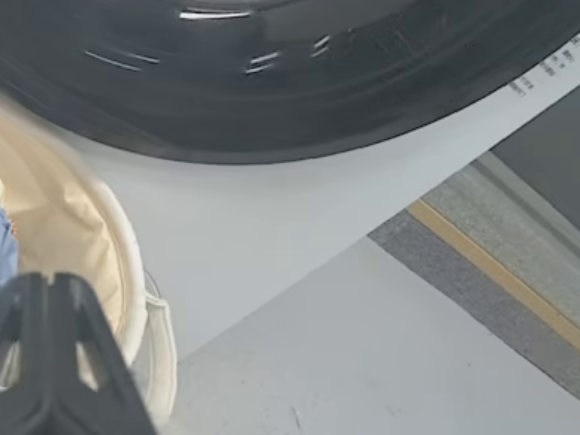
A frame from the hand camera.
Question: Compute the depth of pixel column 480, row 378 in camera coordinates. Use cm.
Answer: 135.2 centimeters.

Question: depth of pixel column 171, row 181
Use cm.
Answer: 58.0 centimeters.

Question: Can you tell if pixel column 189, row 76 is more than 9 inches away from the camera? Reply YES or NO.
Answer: YES.

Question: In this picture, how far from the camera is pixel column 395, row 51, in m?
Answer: 0.487 meters.

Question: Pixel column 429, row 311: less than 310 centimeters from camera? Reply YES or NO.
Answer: YES.

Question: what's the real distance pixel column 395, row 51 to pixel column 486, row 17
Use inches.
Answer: 2.1 inches.

